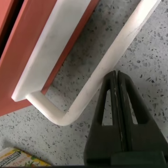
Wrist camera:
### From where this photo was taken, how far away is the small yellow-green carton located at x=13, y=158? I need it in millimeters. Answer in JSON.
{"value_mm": 210}

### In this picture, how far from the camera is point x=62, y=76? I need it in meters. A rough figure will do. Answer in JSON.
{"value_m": 0.18}

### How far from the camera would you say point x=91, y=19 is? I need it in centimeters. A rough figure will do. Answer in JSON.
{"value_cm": 15}

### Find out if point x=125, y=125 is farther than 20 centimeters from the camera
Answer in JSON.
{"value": false}

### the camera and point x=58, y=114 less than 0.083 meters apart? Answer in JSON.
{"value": false}

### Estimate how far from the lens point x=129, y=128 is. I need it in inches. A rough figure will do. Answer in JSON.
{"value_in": 3}

